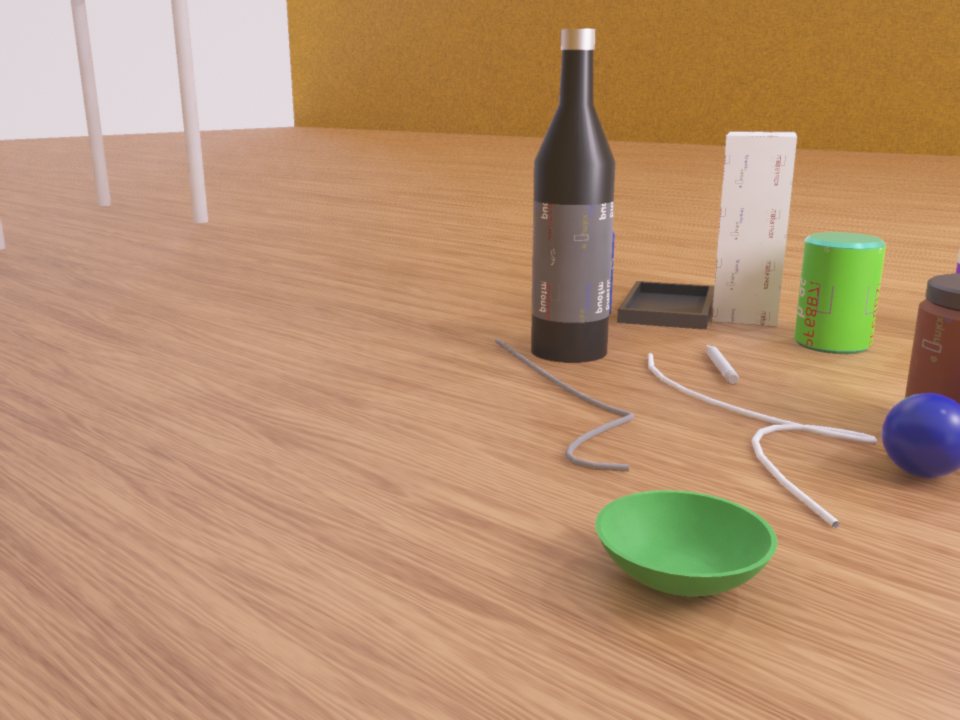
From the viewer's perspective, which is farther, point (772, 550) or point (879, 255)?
point (879, 255)

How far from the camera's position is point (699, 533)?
1.648 ft

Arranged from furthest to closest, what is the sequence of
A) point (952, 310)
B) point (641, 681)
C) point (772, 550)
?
point (952, 310), point (772, 550), point (641, 681)

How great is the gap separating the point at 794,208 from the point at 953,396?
4.371 ft

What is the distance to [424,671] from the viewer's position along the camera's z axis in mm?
399

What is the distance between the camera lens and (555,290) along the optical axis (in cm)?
82.1

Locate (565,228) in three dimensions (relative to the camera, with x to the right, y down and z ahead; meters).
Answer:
(0.078, -0.120, 0.801)

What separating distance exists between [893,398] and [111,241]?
4.126 feet

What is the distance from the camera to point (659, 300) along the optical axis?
1066 millimetres

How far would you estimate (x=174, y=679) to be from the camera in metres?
0.394

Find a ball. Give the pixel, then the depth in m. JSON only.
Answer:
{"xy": [924, 435], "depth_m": 0.566}

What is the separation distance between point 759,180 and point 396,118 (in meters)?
4.283

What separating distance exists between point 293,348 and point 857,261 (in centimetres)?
55.6

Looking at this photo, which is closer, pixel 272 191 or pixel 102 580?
pixel 102 580

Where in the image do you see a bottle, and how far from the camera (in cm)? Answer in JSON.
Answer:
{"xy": [573, 218], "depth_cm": 79.7}

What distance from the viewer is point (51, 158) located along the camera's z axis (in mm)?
3186

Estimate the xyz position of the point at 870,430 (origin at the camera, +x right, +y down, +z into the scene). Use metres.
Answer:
(0.300, 0.054, 0.674)

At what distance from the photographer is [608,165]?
795mm

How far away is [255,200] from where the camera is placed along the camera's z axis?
6.622ft
